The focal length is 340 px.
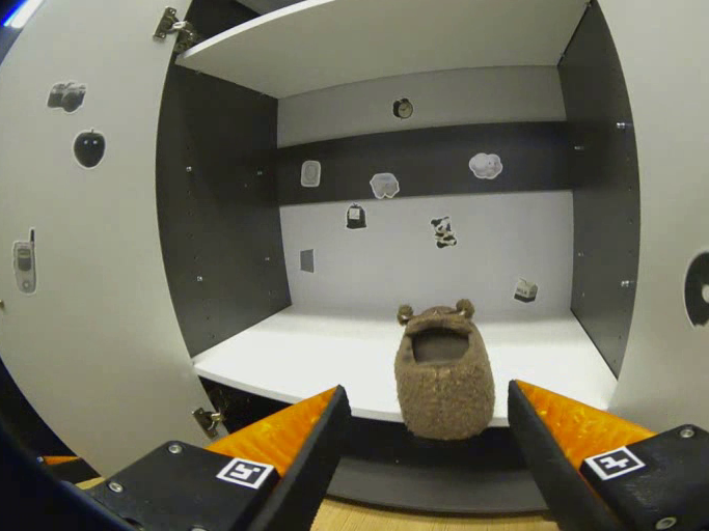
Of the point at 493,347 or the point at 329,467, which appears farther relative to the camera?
the point at 493,347

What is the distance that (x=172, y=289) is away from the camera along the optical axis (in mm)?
375

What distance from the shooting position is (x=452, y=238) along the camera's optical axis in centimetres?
49.6

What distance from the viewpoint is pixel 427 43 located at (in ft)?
1.07

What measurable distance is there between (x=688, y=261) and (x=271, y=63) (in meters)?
0.51

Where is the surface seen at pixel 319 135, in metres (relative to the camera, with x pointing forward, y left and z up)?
(0.529, 0.069, 0.249)

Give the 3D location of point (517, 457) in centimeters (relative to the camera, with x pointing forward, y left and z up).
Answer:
(37.5, -21.9, -34.0)

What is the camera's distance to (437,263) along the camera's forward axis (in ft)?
1.69

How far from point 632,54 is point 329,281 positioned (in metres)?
0.56

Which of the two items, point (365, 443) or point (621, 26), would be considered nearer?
point (621, 26)

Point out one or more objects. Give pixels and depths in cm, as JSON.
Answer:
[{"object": "brown fuzzy shoe", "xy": [443, 373], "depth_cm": 20.1}]

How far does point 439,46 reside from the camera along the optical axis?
33.2cm

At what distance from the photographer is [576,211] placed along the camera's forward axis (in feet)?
1.27

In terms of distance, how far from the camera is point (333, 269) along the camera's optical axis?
0.58 m

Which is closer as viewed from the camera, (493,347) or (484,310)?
(493,347)

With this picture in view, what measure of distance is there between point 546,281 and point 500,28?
0.42m

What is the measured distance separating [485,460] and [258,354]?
1.212 ft

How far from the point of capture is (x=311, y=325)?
1.747 feet
